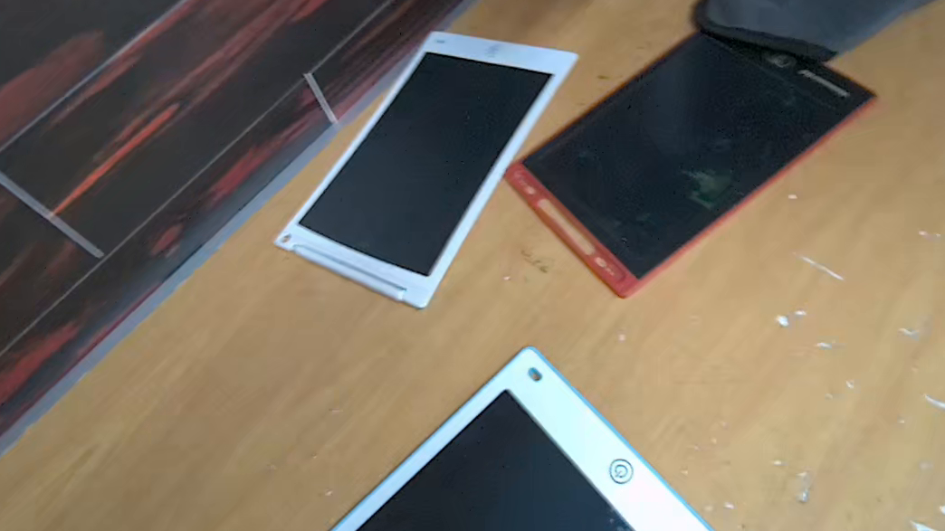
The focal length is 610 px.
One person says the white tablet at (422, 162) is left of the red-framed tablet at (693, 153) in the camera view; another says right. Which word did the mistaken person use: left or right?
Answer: Right.
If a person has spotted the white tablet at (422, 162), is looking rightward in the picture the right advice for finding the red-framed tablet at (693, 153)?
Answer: Yes.
